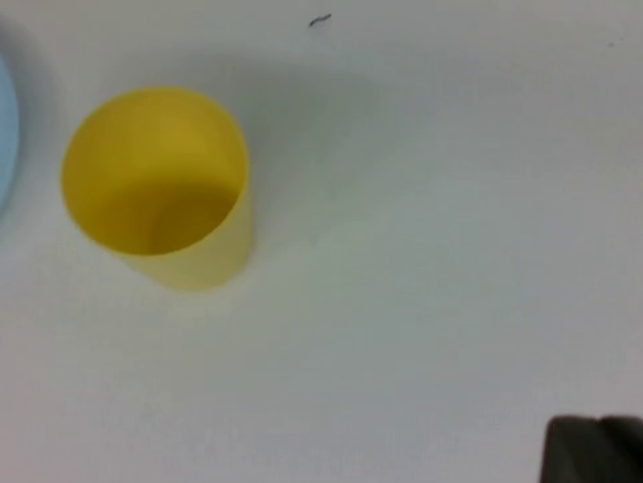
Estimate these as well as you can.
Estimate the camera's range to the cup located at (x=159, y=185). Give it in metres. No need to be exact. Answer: 0.37
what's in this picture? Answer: a pale surface with a yellow cup on it, part of a light blue round object on the left and a dark gripper tip in the bottom right corner.
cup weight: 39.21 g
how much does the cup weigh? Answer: the cup weighs 39.21 g.
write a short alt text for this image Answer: a view from above of a yellow cup on a white surface, with a light blue rounded edge at the left.
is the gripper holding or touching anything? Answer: nothing that can be seen
